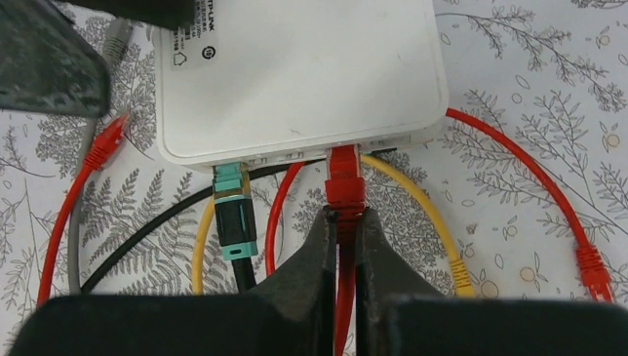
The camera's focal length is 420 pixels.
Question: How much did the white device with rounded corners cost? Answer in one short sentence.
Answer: The photo can't tell us what it cost.

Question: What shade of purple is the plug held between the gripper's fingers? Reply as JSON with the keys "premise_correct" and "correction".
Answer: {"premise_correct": false, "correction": "The plug between the gripper's fingers is red, not purple."}

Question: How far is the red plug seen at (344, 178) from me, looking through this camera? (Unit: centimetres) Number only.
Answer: 14.2

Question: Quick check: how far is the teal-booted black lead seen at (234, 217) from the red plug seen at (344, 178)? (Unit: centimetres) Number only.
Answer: 4.1

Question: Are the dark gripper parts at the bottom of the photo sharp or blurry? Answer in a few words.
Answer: Blurry and out of focus.

